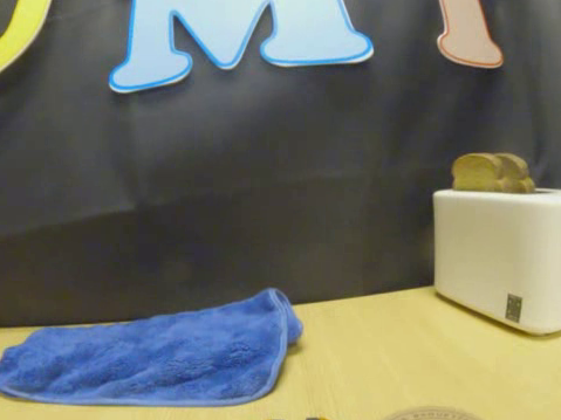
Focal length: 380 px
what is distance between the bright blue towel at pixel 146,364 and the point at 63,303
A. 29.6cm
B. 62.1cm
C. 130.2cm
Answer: A.
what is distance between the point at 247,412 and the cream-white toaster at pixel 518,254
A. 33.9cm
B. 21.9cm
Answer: A.
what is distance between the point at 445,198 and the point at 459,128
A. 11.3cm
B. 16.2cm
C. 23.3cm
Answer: B.
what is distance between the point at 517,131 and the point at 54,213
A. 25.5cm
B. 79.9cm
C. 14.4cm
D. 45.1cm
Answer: B.
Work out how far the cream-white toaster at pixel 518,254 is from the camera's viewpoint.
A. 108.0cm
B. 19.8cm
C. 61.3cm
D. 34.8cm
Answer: D.
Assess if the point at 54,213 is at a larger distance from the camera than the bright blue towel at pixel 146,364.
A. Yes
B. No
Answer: A.
